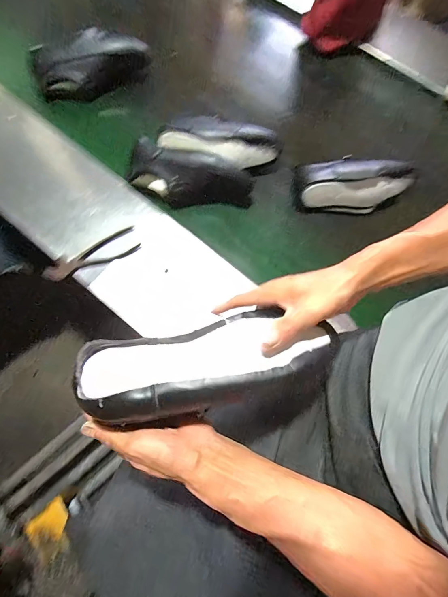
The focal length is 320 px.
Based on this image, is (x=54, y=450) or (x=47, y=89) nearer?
(x=47, y=89)

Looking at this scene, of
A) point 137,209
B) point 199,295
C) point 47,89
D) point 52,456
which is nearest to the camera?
point 199,295

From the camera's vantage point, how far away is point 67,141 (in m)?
0.74

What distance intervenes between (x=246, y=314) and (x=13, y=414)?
44.68 inches

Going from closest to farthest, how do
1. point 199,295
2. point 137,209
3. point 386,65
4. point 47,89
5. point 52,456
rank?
point 199,295 → point 137,209 → point 47,89 → point 386,65 → point 52,456

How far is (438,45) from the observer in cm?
96.7

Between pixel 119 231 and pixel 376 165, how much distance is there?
0.58 meters

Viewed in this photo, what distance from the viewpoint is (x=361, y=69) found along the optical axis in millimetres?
897

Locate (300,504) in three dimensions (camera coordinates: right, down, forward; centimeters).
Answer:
(7.6, 20.5, 31.5)

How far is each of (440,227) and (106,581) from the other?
1.13 m

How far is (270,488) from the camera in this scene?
32.3 cm

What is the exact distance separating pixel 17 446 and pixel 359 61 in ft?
5.25

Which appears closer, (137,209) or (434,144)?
(137,209)

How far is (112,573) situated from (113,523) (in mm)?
113

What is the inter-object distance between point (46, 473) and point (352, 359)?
1107mm

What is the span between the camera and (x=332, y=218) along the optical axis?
2.473 feet

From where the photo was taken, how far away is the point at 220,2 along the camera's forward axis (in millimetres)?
921

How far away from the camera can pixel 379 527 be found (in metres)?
0.31

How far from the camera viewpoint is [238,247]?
727mm

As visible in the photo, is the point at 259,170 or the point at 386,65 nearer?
the point at 259,170

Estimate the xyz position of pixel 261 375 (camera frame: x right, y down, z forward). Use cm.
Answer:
(3.7, 7.6, 31.3)

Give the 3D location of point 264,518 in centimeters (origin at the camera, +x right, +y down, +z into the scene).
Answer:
(3.9, 21.4, 30.8)

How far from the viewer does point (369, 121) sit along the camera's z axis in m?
0.90
